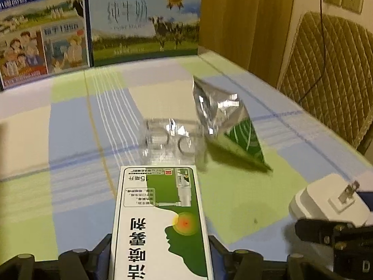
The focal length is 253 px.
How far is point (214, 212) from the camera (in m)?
0.252
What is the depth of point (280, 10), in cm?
75.9
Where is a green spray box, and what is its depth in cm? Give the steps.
Location: (162, 233)
Edge pixels: (112, 239), (208, 241)
Size in pixels = sqrt((208 - 112)^2 + (241 - 239)^2) = 96 px
Physical size ≈ 4.6 cm
Distance from the camera = focal length * physical size / size in pixels = 253 * 4.6 / 96 = 12.1 cm
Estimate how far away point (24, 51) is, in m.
0.435
